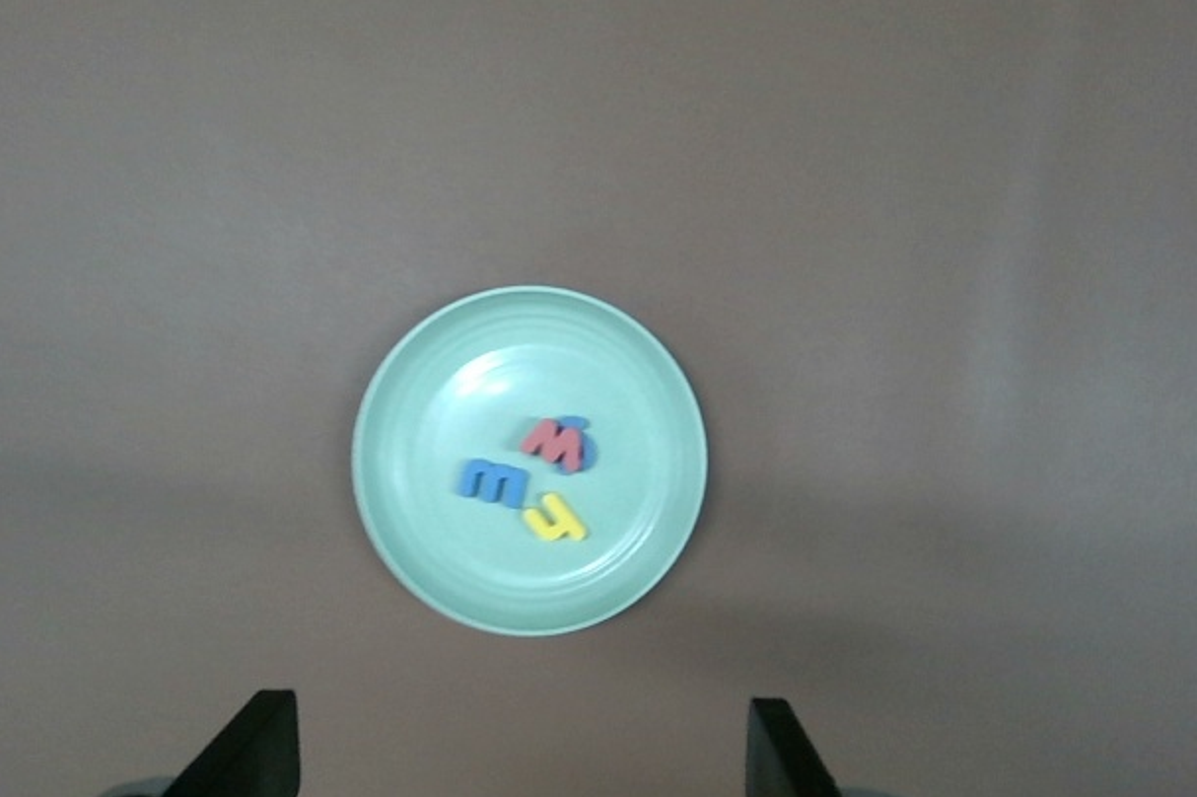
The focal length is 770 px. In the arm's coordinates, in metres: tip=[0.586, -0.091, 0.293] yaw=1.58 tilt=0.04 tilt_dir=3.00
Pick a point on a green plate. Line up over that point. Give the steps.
Green plate: pixel (421, 537)
Going straight down, the gripper lands at: (552, 530)
Error right in the image ~ -0.079 m
Error up in the image ~ -0.003 m
Image right, in the arm's axes = (cos(yaw), sin(yaw)) = (cos(1.58), sin(1.58)) = (-0.009, 1.000)
Image up, in the arm's axes = (-sin(yaw), cos(yaw)) = (-1.000, -0.009)
Move = error right * image right + error up * image up = -0.079 * (-0.009, 1.000) + (-0.003) * (-1.000, -0.009) = (0.004, -0.079) m
New position = tip + move = (0.586, -0.091) + (0.004, -0.079) = (0.590, -0.170) m
Distance to move = sqrt(0.004**2 + (-0.079)**2) = 0.079 m
Lined up already (within 0.02 m)? 0.079 >= 0.02, so no
